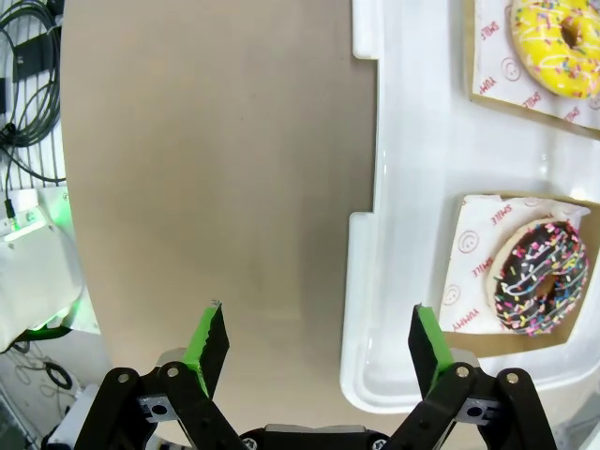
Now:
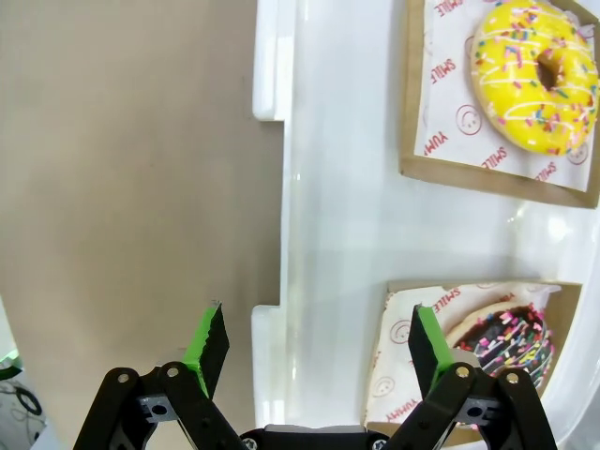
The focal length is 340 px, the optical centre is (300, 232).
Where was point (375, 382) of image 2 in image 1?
[445, 290]
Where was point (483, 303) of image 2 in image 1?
[529, 219]
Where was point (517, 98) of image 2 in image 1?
[548, 52]
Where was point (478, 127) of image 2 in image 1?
[518, 75]
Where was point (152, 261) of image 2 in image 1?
[251, 182]
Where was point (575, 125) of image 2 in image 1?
[592, 74]
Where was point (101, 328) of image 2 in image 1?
[191, 254]
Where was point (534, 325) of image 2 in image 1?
[572, 237]
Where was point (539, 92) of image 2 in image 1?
[564, 48]
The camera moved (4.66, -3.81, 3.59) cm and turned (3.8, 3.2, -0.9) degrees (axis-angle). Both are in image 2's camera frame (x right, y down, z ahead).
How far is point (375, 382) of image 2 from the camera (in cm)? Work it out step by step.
In image 1: (445, 290)
Lens distortion: too large to triangulate
Estimated depth ≈ 20.9 cm
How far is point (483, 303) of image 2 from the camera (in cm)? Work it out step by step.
In image 1: (529, 219)
Lens distortion: too large to triangulate
Estimated depth ≈ 18.8 cm
